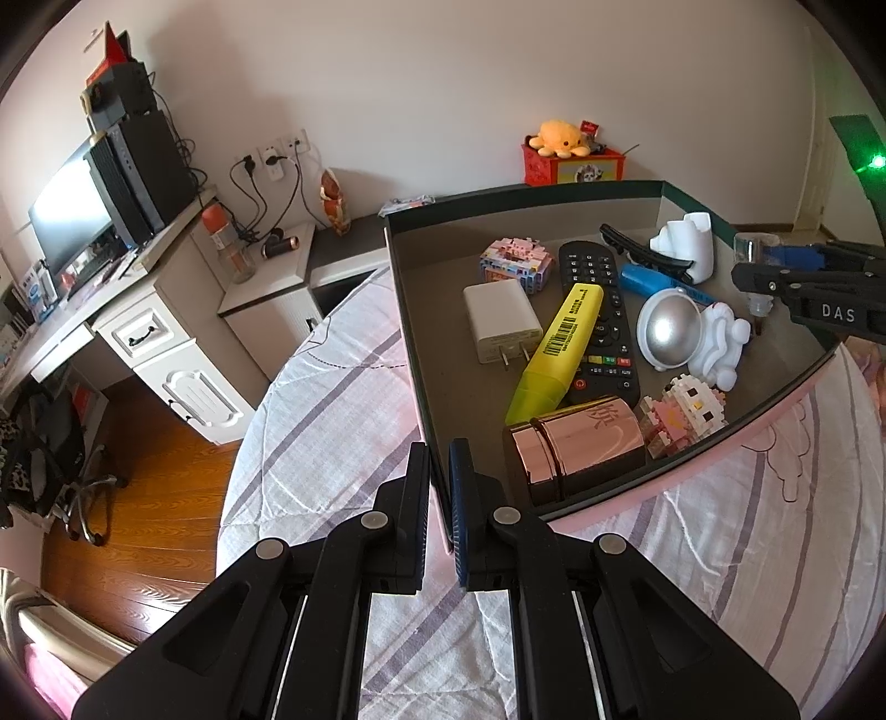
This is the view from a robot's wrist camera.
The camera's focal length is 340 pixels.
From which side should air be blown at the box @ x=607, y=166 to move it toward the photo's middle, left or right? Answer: Right
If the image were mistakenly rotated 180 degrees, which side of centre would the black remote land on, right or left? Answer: Left
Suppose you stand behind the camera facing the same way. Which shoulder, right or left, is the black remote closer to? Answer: Right
